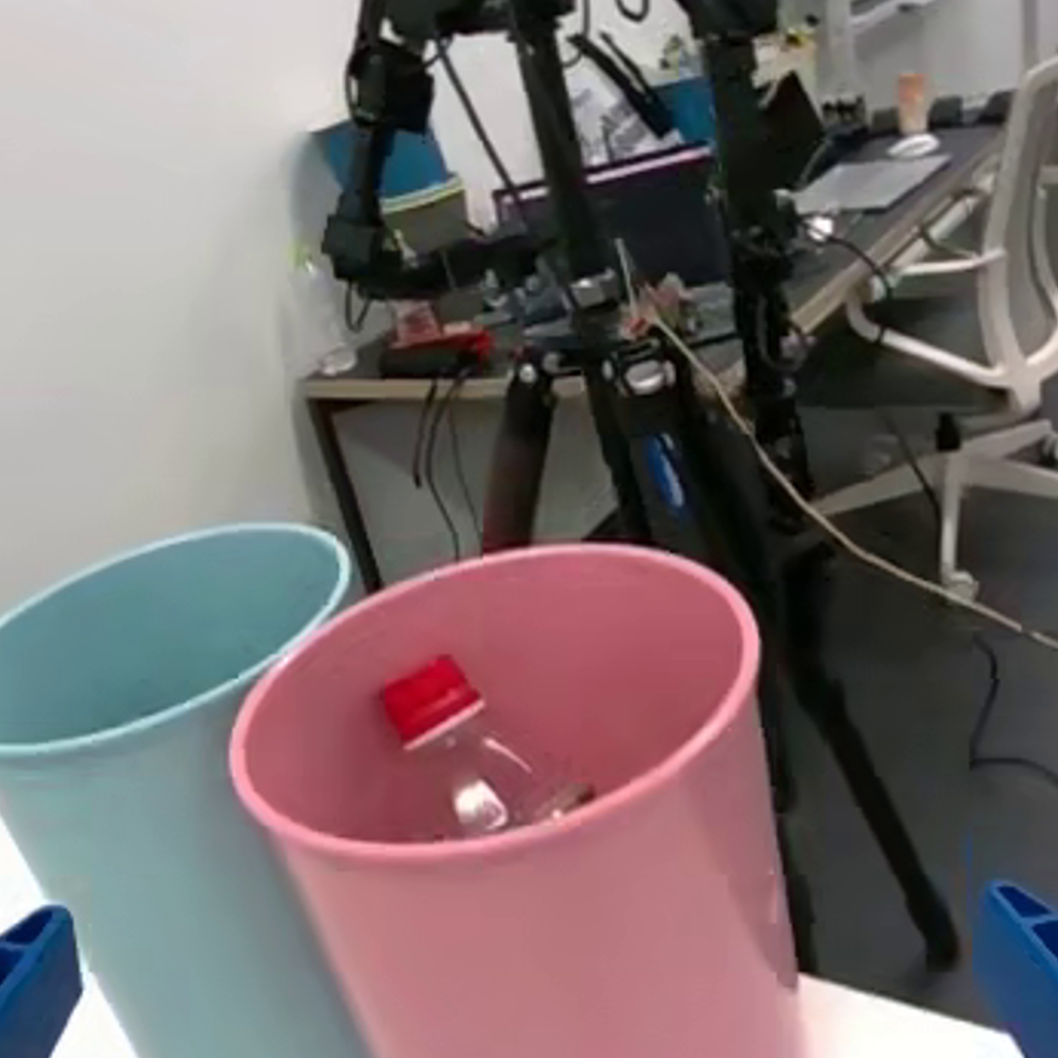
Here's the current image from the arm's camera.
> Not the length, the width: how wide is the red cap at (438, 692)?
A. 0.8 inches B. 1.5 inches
A.
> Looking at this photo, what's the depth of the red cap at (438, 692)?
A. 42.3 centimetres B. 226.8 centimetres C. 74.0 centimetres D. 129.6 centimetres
A.
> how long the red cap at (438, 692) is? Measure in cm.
3.0 centimetres
